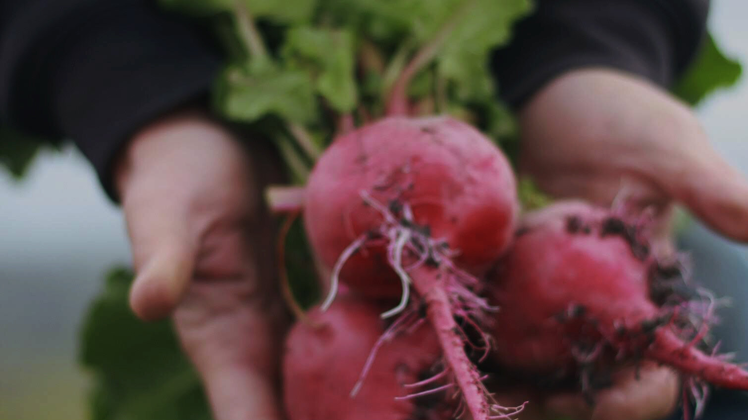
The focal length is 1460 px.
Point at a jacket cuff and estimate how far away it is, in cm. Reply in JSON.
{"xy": [591, 44], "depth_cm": 62.2}
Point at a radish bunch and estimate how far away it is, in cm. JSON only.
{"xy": [409, 347], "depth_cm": 55.2}
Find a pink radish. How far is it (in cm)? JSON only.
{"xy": [433, 254], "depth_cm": 52.9}
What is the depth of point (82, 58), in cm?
60.5
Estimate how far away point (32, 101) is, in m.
0.628
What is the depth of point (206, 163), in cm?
57.9
